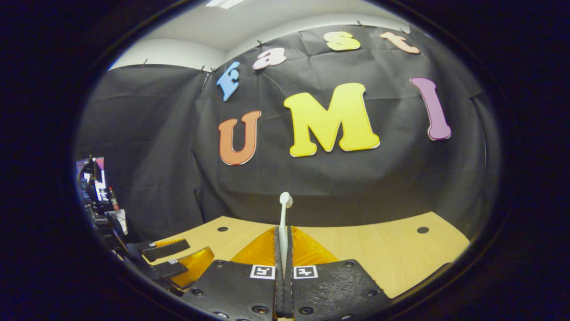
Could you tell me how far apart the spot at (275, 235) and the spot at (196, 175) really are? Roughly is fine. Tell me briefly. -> I get 97 cm.
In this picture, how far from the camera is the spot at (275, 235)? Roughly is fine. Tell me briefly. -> 12 cm or so.
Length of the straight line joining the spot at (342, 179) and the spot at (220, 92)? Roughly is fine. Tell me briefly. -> 102 cm
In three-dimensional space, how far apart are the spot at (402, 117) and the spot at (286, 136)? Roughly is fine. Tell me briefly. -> It's about 48 cm.
